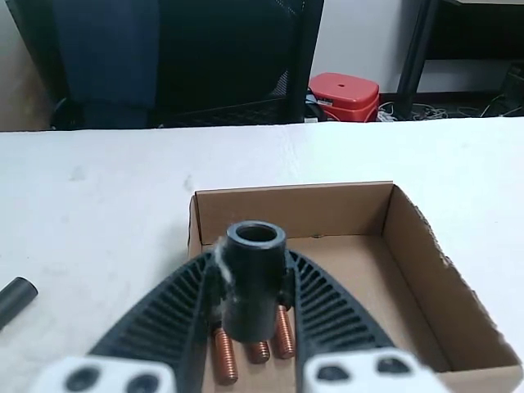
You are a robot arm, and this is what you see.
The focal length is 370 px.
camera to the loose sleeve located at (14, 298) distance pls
roughly 22.8 cm
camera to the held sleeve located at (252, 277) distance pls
roughly 11.7 cm
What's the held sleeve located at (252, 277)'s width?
roughly 2.0 cm
